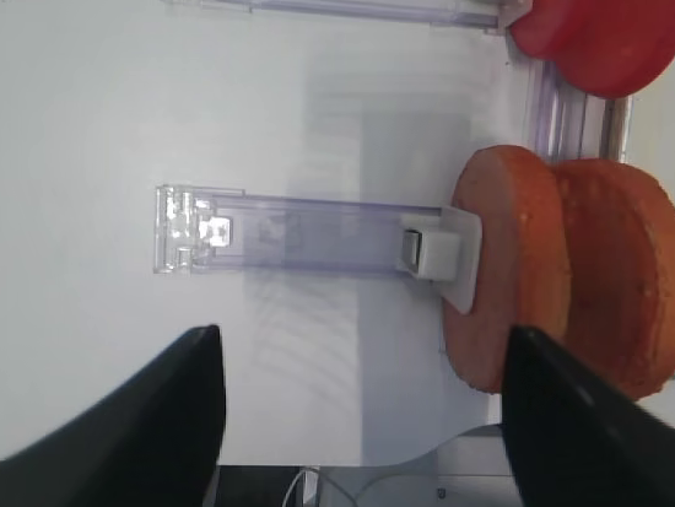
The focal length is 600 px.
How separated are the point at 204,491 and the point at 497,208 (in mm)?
134

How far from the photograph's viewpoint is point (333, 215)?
0.275 metres

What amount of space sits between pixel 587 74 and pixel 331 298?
14.6cm

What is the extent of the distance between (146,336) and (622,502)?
23.9 centimetres

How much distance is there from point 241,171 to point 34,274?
9.9cm

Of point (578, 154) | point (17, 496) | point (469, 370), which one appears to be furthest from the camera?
point (578, 154)

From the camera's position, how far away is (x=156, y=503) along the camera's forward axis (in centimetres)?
8.8

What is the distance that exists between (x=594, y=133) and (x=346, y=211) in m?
0.122

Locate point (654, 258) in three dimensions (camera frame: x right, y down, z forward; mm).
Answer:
(101, 2, 190)

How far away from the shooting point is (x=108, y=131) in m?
0.260

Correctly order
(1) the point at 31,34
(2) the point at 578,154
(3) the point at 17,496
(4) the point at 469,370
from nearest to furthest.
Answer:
1. (3) the point at 17,496
2. (4) the point at 469,370
3. (1) the point at 31,34
4. (2) the point at 578,154

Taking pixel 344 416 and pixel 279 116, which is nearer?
pixel 279 116

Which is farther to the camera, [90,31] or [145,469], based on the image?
[90,31]

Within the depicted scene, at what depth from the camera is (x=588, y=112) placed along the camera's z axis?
274 mm

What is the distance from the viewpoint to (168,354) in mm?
105

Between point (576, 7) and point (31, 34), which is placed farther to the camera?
point (31, 34)

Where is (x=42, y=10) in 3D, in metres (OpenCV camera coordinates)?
(-0.122, -0.101, 0.249)

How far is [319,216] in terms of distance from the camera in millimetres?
274

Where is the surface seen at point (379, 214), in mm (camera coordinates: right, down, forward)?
(20, -18, 276)

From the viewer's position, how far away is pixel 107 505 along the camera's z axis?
0.071 meters

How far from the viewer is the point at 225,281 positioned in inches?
10.90

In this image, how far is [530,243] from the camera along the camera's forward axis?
18.5cm

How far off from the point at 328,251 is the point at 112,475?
20.8 centimetres
